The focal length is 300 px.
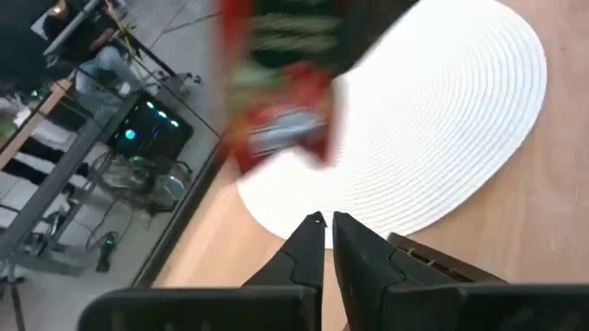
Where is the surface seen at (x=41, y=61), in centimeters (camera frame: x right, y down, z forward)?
(-197.1, -83.4, 228.0)

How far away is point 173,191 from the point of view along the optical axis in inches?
72.48

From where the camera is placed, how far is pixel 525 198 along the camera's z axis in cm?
22.1

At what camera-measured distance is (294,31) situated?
10.9 cm

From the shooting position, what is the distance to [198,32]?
13.066 feet

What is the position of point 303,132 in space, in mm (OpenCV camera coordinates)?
(3, -15, 124)

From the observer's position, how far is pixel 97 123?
2.337 metres

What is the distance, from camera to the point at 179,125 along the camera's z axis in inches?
99.75

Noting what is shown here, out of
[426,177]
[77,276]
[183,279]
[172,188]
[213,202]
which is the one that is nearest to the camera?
[426,177]

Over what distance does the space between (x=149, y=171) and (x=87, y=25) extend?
1607mm

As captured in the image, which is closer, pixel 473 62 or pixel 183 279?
pixel 473 62

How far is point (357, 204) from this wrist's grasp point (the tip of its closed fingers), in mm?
191

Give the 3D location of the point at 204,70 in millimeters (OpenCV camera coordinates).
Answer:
(-995, -1067, 3211)

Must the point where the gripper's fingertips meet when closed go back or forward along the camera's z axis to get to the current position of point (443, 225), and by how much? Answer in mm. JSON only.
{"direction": "forward", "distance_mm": 132}

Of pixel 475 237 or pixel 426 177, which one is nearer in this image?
pixel 475 237

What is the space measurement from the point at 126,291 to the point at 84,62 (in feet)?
10.623

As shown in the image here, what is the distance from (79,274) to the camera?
85.83 inches

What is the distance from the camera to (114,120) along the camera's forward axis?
7.449 feet

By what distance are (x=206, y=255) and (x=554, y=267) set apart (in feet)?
1.113

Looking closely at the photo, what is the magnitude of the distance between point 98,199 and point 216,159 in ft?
9.402

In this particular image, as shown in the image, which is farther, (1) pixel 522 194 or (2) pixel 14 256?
(2) pixel 14 256

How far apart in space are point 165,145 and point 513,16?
2485 mm

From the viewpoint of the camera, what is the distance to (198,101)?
2900mm

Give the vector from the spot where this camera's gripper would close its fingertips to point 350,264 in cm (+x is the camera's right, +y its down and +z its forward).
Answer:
(0.5, 0.7, -2.7)

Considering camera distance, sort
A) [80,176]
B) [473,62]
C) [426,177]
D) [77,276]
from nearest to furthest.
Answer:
[426,177] → [473,62] → [77,276] → [80,176]

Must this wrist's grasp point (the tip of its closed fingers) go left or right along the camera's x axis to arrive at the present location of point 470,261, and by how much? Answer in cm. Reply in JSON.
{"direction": "right", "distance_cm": 11.9}

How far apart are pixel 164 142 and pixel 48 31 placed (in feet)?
3.894
